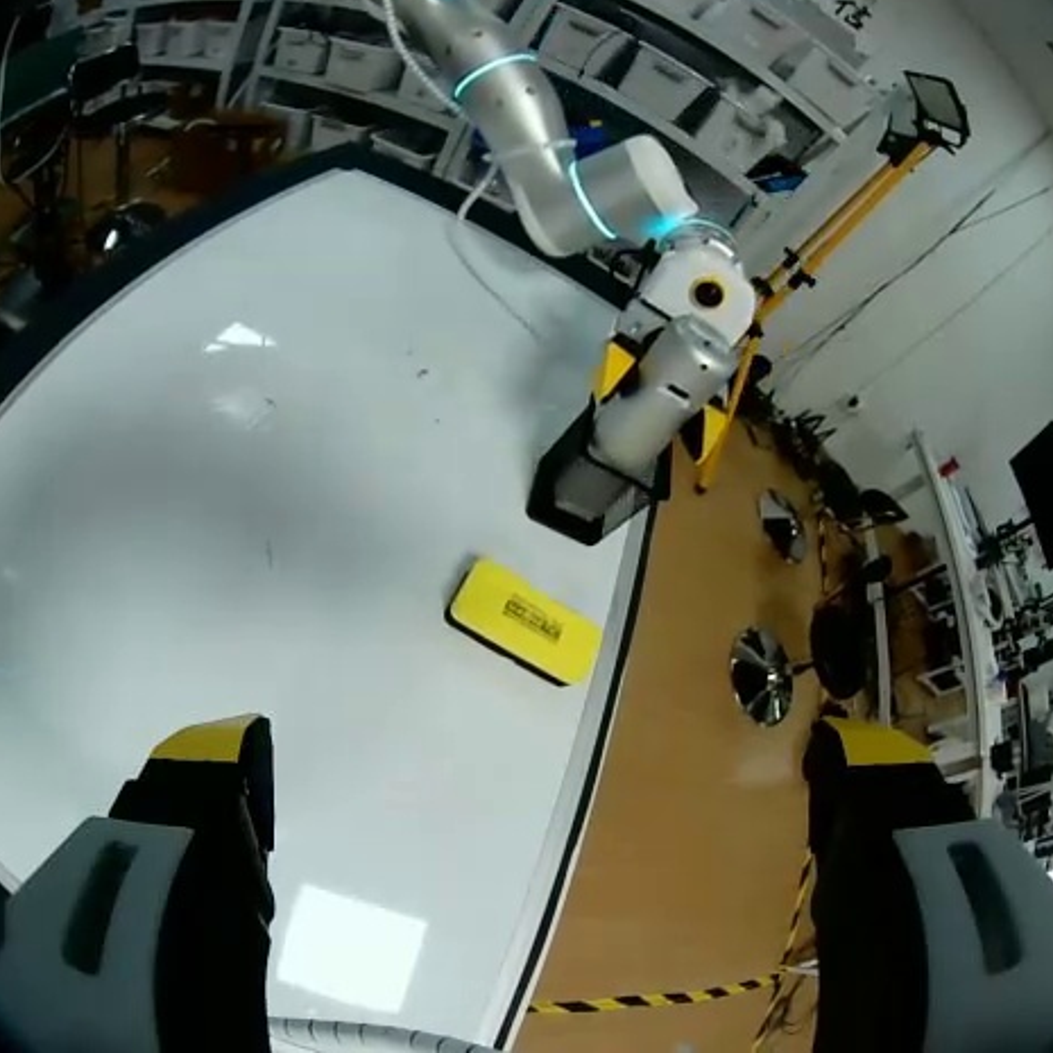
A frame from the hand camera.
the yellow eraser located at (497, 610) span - 0.115 m.
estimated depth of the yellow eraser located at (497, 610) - 0.332 m.
